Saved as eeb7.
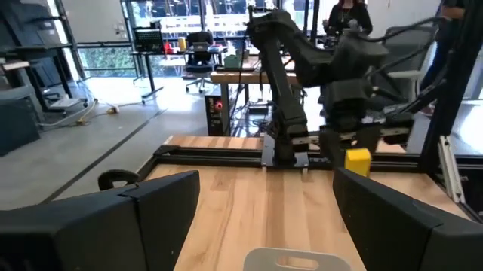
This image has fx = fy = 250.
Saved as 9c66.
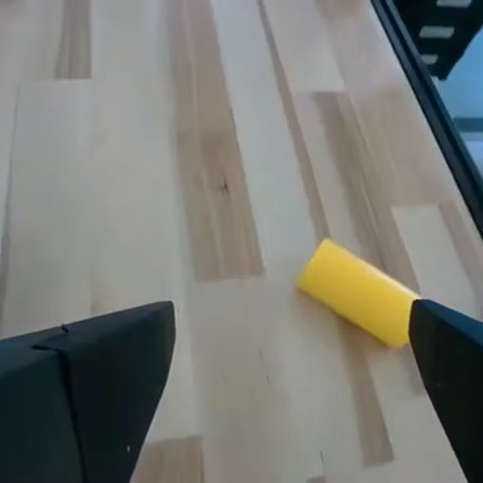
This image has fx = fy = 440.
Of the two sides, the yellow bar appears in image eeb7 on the right.
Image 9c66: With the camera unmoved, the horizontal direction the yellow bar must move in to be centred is left.
